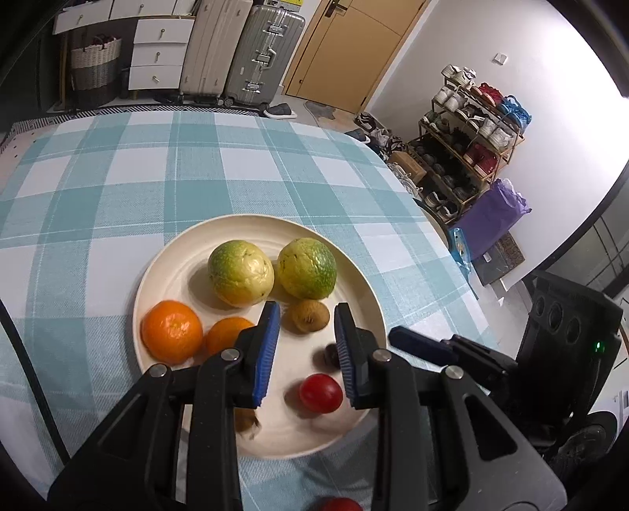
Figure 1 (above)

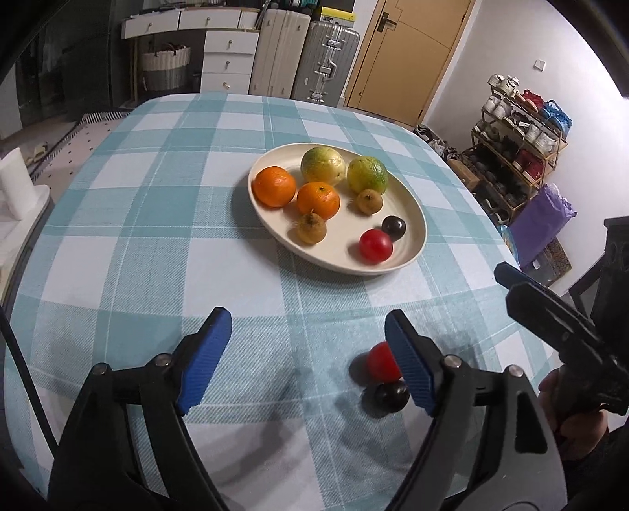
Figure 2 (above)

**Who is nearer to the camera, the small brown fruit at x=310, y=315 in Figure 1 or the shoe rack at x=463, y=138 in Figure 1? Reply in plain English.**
The small brown fruit is the nearer one.

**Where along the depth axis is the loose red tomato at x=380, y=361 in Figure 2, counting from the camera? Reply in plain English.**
14.2 cm.

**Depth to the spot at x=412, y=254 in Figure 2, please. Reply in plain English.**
22.1 cm from the camera.

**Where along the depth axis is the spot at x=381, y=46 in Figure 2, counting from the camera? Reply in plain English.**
Approximately 151.9 cm.

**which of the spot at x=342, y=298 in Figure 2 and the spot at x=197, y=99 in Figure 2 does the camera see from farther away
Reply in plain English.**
The spot at x=197, y=99 in Figure 2.

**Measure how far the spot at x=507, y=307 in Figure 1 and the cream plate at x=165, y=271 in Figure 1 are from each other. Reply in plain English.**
Somewhere around 205.1 cm.

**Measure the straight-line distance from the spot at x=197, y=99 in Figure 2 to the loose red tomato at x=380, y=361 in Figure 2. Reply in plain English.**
About 53.2 cm apart.

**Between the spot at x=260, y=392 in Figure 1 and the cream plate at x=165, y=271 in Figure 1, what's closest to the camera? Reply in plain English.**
Should be the spot at x=260, y=392 in Figure 1.

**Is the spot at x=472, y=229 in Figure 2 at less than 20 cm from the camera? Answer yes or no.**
No

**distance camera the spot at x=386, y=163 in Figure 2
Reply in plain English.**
Roughly 38.3 cm.

